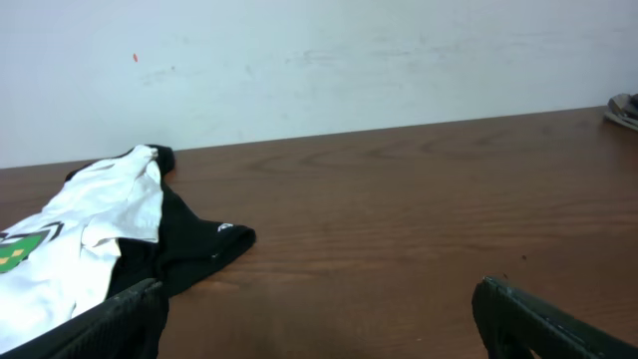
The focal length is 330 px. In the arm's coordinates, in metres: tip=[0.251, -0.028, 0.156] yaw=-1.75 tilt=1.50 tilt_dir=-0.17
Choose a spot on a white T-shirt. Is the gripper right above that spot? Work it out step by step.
White T-shirt: at (58, 247)
Spot straight below the gripper: below the image
Offset right in the image ~ -0.254 m
Offset up in the image ~ 0.163 m
Image right, in the arm's axes = (cos(yaw), sin(yaw)) = (cos(-1.75), sin(-1.75)) = (-0.178, -0.984)
Image up, in the arm's axes = (-sin(yaw), cos(yaw)) = (0.984, -0.178)
Move = offset right * image right + offset up * image up = -0.254 * (-0.178, -0.984) + 0.163 * (0.984, -0.178) = (0.206, 0.221) m
New position = tip + move = (0.251, -0.028) + (0.206, 0.221) = (0.457, 0.193) m
Distance to move = sqrt(0.206**2 + 0.221**2) = 0.302 m
Lined up (within 0.02 m)? 0.302 >= 0.02, so no
